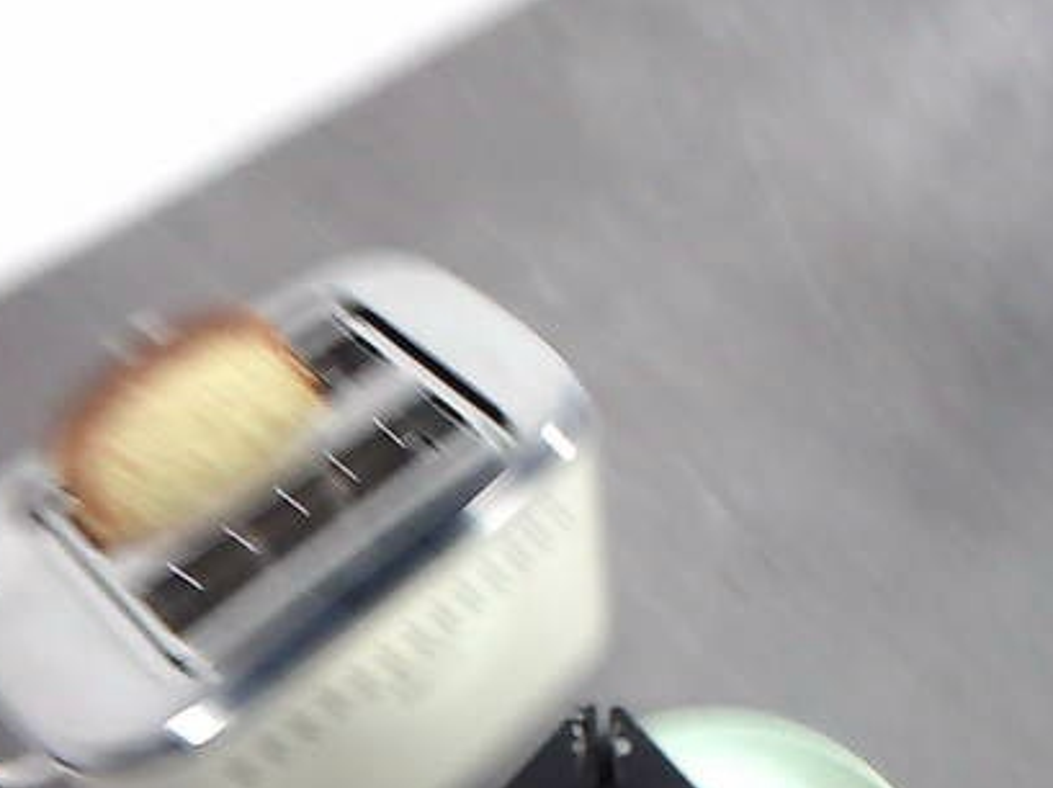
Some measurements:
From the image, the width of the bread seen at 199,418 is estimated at 0.064 metres.
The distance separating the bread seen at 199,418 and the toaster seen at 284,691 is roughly 0.115 metres.
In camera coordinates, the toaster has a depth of 0.407 metres.
